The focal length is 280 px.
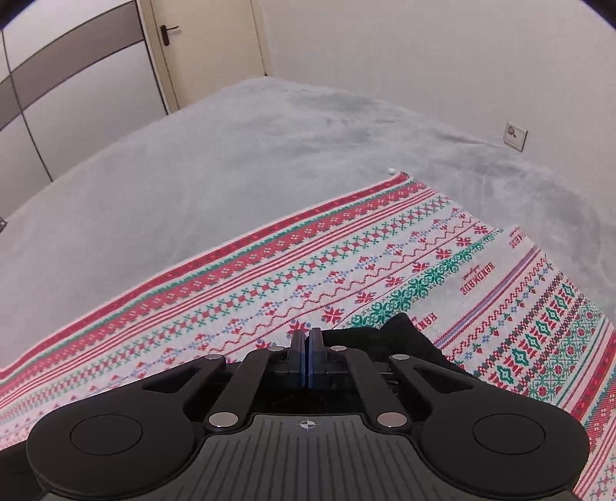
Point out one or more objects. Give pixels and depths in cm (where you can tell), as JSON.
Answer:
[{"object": "wall socket", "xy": [515, 136], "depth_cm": 74.9}, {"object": "patterned cloth", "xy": [269, 278], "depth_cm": 23.6}, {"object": "grey plush bed cover", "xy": [192, 173], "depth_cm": 41.3}, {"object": "door", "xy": [208, 46], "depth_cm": 147.7}, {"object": "pants", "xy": [404, 339]}]

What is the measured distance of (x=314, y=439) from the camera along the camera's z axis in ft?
0.167

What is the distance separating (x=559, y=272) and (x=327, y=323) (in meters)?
0.211

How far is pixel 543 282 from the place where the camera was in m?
0.184

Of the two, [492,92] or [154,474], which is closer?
[154,474]

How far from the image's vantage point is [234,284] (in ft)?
0.773

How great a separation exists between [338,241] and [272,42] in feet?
6.950

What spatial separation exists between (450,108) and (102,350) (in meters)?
1.249

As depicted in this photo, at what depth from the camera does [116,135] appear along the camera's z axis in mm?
1237

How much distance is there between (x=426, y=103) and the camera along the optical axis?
1.018 metres

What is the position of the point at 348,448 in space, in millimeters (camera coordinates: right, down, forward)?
(7, 35, 49)

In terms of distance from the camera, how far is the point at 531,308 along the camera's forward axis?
0.568 ft

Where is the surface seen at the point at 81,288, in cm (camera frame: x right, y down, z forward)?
(-27.1, 2.6, 26.4)

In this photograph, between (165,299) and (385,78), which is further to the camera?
(385,78)

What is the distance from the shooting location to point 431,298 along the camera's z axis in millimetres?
198

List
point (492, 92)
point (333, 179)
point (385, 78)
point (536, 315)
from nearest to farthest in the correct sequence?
point (536, 315) < point (333, 179) < point (492, 92) < point (385, 78)

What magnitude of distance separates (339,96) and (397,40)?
743 millimetres

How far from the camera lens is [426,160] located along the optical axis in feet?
1.111
